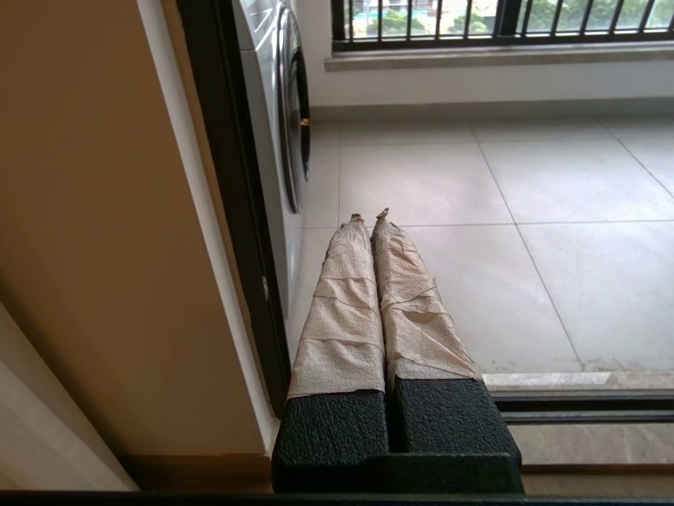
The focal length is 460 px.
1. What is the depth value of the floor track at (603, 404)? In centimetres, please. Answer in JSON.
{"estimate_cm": 107.0}
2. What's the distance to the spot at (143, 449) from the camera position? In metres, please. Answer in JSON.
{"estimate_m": 0.833}
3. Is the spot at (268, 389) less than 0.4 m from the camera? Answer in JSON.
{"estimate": false}
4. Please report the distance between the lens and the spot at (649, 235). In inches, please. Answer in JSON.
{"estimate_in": 60.3}
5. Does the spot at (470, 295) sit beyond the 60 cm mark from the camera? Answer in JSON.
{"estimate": true}
